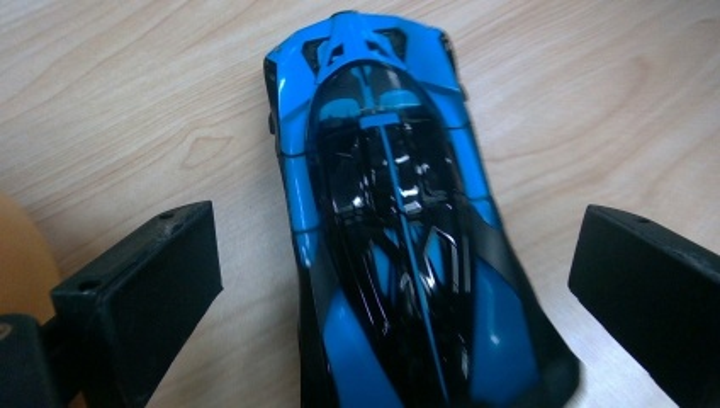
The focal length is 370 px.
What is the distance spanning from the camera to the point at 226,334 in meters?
0.122

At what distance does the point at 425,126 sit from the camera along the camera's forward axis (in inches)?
4.14

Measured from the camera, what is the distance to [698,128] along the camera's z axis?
146 mm

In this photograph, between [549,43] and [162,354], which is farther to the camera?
[549,43]

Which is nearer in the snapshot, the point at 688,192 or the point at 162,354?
the point at 162,354

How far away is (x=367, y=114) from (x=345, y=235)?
0.035 m

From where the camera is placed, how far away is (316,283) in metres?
0.097

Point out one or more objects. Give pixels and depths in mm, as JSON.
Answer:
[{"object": "car", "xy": [399, 211], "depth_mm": 98}]

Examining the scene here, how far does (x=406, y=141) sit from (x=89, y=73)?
0.143 m

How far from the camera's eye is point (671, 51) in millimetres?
158

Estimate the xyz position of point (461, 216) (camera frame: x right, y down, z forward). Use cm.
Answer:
(2.7, 0.3, 9.8)

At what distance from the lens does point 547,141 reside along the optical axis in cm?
14.4

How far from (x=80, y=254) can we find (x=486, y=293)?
137 mm

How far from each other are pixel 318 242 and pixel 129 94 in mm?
113

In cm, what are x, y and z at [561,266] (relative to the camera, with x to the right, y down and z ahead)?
(7.1, 2.2, 12.9)

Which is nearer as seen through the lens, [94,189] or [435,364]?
[435,364]

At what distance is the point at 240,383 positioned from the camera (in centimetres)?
11.7

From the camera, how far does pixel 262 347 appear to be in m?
0.121
